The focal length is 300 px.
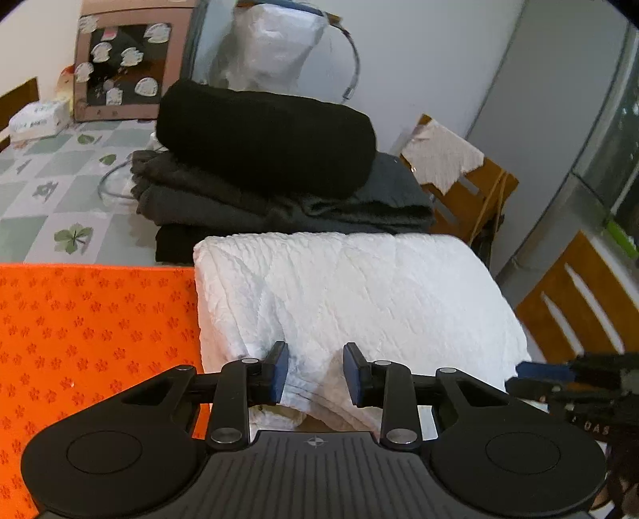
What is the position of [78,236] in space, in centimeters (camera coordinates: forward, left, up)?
(25.9, 26.9, 4.6)

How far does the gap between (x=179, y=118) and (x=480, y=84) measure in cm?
115.2

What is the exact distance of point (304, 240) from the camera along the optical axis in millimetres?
200

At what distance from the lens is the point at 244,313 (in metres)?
0.145

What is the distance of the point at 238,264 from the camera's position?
16.8 centimetres

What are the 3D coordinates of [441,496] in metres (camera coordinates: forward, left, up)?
(0.041, -0.023, -0.041)

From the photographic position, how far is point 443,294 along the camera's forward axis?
0.663 feet

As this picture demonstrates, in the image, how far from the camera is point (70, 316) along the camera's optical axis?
19.5 cm

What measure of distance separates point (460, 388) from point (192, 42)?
770 mm

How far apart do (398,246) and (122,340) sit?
9.29 inches

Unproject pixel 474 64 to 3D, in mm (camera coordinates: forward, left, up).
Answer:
(778, -582, 780)

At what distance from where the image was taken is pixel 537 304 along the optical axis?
69.9 centimetres

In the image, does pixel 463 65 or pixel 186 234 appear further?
pixel 463 65

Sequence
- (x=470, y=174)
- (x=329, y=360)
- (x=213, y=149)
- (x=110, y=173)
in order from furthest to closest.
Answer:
(x=470, y=174)
(x=110, y=173)
(x=213, y=149)
(x=329, y=360)

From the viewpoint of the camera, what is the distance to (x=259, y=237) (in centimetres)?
19.1

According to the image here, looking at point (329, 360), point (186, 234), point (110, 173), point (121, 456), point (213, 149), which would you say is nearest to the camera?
point (121, 456)

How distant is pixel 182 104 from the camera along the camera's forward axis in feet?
0.659

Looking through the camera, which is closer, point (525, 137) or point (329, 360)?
point (329, 360)

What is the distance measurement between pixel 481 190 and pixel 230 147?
2.424 ft

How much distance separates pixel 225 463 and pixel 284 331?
0.100 metres

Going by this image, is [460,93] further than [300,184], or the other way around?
[460,93]

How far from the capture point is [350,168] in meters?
0.250

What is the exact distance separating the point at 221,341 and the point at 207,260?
5.4cm
